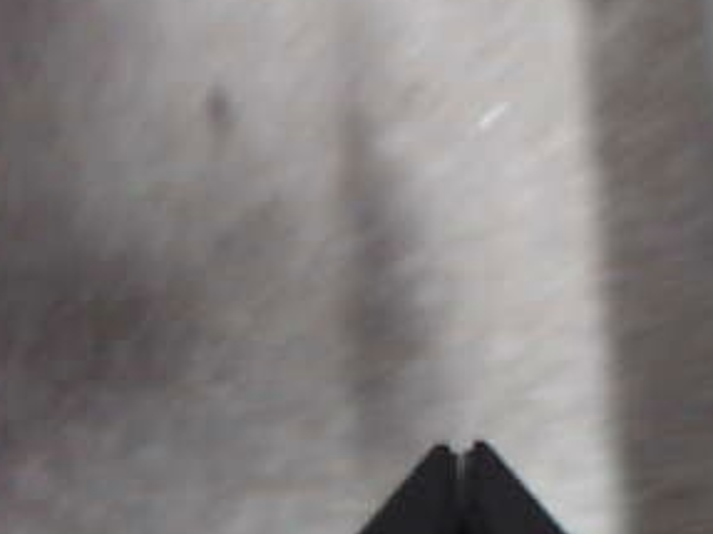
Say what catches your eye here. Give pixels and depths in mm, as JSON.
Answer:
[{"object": "grey table", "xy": [26, 229], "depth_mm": 145}]

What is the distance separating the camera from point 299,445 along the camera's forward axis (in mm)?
155

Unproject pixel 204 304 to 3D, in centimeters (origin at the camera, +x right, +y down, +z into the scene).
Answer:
(-2.0, 0.5, 15.2)

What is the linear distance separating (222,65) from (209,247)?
0.083ft

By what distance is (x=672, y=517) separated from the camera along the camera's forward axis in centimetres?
17.5

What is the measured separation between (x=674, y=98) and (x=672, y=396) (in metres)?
0.050

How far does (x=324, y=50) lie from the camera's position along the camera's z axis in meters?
0.163

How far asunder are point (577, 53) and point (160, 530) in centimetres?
9.6

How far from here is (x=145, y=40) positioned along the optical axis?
15.4 centimetres

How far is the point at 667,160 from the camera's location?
0.602ft

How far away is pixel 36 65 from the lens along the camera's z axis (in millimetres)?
148

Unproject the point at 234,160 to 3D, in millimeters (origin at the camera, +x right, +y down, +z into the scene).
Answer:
(-17, -15, 156)

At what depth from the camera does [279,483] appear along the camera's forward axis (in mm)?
153

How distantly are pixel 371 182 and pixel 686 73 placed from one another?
6.3cm

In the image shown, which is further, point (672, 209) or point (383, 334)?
point (672, 209)

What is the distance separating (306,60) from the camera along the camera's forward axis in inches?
6.37

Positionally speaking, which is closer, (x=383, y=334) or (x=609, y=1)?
(x=383, y=334)
